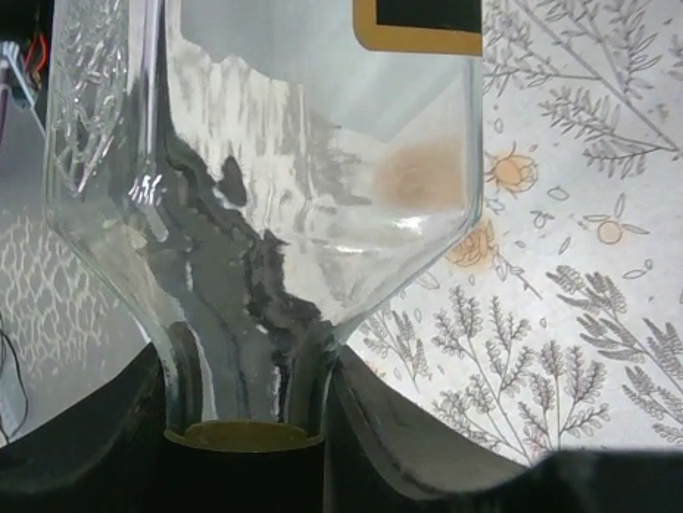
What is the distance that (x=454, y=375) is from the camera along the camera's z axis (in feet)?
1.079

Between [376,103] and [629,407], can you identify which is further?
[629,407]

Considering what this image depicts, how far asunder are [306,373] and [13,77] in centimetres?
60.7

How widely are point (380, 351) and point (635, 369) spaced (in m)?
0.127

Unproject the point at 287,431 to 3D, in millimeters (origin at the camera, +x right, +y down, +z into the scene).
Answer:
(-9, 28, 102)

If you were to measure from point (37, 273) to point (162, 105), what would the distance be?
1.975 ft

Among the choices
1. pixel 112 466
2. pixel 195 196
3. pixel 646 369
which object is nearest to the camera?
pixel 112 466

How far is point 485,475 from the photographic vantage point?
0.227 feet

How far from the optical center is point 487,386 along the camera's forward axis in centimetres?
31.8

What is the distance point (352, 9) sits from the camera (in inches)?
3.66

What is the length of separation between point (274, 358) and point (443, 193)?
0.037 metres

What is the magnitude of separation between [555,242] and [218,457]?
0.732ft

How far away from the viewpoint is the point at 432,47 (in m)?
0.099

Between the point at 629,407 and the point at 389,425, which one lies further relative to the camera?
the point at 629,407

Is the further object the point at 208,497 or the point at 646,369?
the point at 646,369

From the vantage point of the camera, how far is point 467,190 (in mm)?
105

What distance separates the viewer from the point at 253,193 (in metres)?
0.093

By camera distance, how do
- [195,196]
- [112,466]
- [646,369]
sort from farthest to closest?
1. [646,369]
2. [195,196]
3. [112,466]

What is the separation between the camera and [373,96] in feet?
0.312

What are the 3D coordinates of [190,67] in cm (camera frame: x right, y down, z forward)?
(-2.2, -2.7, 9.0)

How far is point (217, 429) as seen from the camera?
0.323 feet

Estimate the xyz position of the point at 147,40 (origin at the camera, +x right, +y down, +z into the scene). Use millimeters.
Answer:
(-29, -32, 91)

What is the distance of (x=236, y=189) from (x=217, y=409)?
35 mm
